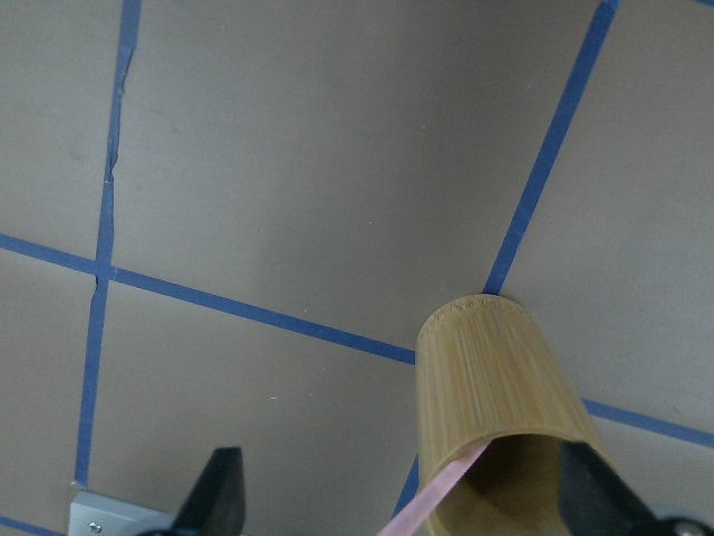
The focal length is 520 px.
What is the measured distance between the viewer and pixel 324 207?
0.30 meters

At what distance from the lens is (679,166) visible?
0.28 m

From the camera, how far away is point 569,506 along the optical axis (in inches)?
5.46

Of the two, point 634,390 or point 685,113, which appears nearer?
point 685,113

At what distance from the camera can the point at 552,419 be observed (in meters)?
0.20

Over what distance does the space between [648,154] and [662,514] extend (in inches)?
9.87

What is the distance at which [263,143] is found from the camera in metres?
0.29

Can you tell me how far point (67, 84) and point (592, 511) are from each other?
32.0 centimetres

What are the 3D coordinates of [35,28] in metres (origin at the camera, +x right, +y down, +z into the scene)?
(-0.177, -0.131, 0.281)

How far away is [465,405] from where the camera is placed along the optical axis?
0.22m

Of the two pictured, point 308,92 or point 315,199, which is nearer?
point 308,92

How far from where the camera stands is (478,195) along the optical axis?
29.2 centimetres

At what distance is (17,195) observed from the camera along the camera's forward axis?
316mm

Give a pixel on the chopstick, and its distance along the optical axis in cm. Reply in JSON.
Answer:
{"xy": [430, 504], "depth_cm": 17.5}

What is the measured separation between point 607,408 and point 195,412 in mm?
275

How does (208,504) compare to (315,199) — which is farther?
(315,199)

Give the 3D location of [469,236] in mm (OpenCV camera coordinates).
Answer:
(64, -18, 301)

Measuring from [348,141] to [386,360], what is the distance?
0.458 ft
